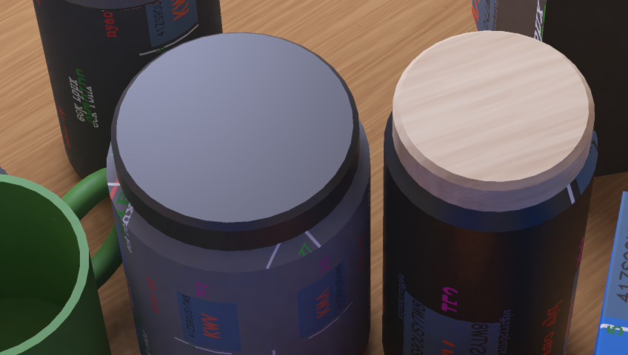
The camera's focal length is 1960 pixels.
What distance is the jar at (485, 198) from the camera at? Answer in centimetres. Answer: Approximately 58.4 cm.
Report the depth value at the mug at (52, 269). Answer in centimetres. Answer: Depth: 70.4 cm.
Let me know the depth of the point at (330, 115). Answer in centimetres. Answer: That's 62.0 cm.
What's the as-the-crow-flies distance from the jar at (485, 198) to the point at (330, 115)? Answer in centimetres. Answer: About 6.4 cm, straight-line.
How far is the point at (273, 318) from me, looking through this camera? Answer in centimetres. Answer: 63.5 cm from the camera.
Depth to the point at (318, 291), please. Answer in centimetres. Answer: Looks like 63.5 cm.
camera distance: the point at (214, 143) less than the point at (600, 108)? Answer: Yep.
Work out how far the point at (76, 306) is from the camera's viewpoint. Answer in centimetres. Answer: The depth is 63.7 cm.
